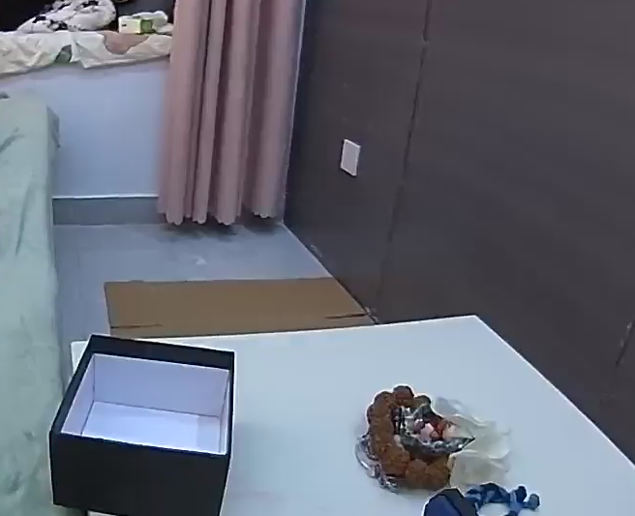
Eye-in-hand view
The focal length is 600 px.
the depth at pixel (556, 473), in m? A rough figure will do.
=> Close to 0.44 meters.
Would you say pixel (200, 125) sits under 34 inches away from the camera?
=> No
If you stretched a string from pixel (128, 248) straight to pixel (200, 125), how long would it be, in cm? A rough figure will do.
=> Around 45 centimeters, point to point.
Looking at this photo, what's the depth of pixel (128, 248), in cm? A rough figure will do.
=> Looks like 181 centimeters.
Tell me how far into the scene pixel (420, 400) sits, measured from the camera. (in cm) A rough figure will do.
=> Estimated at 47 centimeters.
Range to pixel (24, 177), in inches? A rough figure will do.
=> It's 36 inches away.
